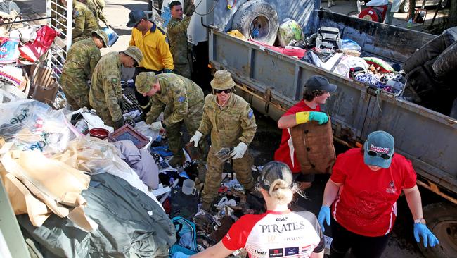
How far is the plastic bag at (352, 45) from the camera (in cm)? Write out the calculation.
Opposite edges: (341, 45), (361, 47)
True span ≈ 33.1 cm
Span in the image = sqrt((361 - 341)^2 + (47 - 45)^2) = 20 px
Focal length ≈ 380 px
Depth = focal length * true span / span in the image = 380 * 33.1 / 20 = 628.9 cm
